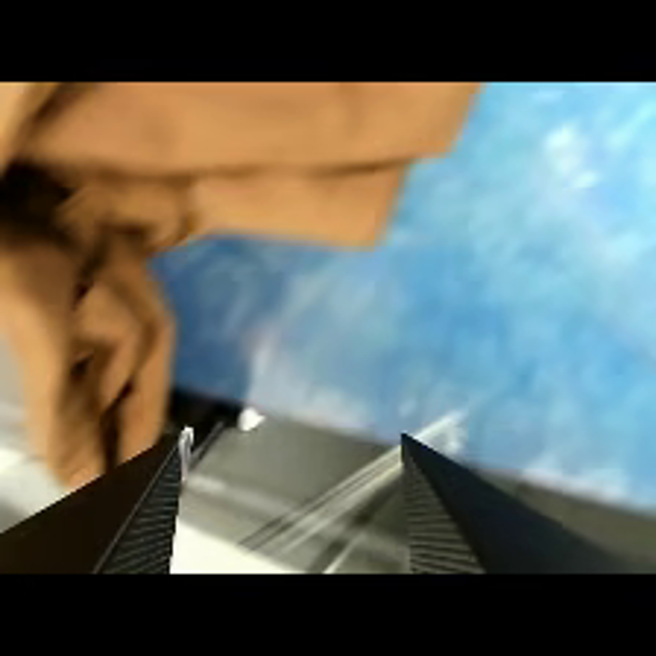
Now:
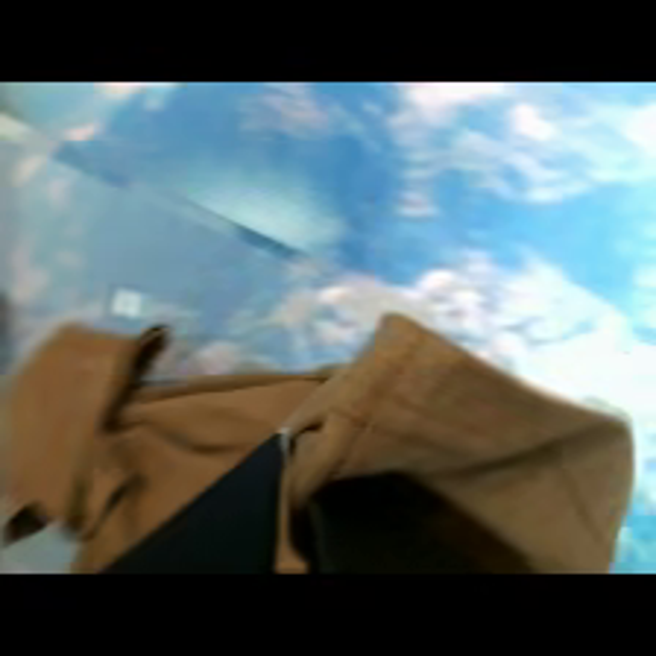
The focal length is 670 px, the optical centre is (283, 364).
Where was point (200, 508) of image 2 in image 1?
on the gripper
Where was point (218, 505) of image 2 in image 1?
on the gripper
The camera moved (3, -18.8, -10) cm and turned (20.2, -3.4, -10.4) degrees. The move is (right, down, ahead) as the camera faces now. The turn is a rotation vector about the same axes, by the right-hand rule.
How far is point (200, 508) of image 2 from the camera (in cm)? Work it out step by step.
Match in image 1: it moves with the camera, so can't triangulate
Estimated depth ≈ 14.5 cm
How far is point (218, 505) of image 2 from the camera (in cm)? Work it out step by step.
Match in image 1: it moves with the camera, so can't triangulate
Estimated depth ≈ 14.6 cm
